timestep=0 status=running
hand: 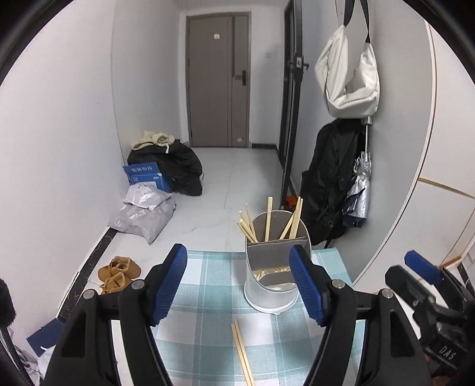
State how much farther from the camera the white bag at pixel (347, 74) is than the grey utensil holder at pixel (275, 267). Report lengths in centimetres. 5.4
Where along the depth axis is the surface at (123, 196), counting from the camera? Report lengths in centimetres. 115.9
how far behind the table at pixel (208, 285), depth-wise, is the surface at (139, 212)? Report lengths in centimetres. 68.6
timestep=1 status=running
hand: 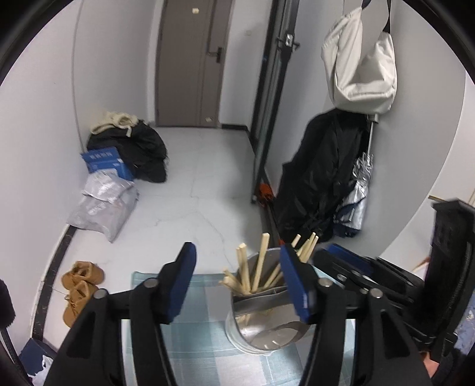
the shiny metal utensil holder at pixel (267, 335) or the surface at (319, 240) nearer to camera shiny metal utensil holder at pixel (267, 335)
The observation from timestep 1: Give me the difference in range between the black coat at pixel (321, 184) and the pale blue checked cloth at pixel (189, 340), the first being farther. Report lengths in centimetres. 17.3
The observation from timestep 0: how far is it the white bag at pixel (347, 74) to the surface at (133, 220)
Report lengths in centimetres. 124.9
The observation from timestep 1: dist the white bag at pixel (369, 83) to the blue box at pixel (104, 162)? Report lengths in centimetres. 128.5
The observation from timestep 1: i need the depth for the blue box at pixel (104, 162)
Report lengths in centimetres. 90.1
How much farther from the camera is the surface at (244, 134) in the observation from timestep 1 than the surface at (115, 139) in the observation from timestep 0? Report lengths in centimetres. 119.4
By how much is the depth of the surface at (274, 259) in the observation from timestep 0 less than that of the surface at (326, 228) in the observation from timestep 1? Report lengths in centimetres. 15.9
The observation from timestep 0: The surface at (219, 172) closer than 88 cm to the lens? No.
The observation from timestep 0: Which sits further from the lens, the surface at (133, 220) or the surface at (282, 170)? surface at (282, 170)
